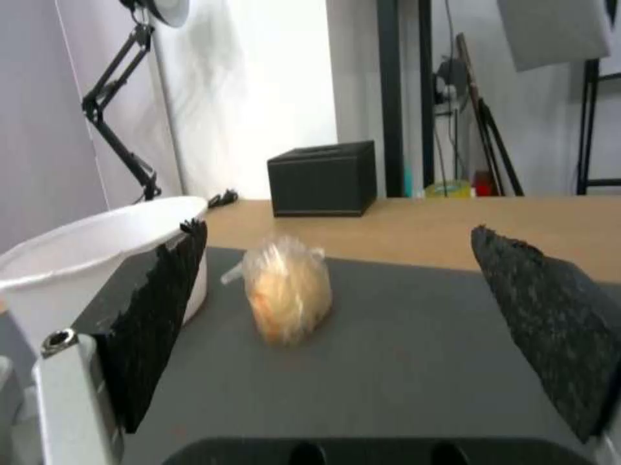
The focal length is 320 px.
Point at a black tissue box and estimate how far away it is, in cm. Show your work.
Pixel: (326, 179)
Opposite edges: (270, 187), (375, 177)
Size in pixels = sqrt((375 - 270)^2 + (187 - 177)^2) = 105 px
Actual size ≈ 22.1 cm
Distance from the camera = focal length * actual size / size in pixels = 320 * 22.1 / 105 = 67.4 cm
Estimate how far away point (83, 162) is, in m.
1.098
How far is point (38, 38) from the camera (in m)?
0.978
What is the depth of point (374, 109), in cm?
91.7
